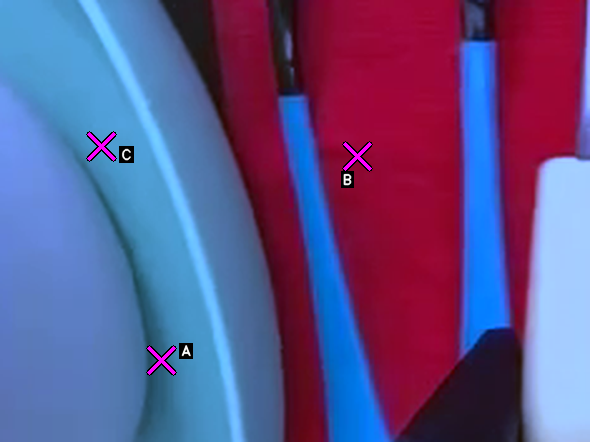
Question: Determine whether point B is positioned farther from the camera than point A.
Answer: no

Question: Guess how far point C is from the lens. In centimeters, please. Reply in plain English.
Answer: Close to 20.1 centimeters.

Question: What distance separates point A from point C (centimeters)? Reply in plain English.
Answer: Around 5.4 centimeters, point to point.

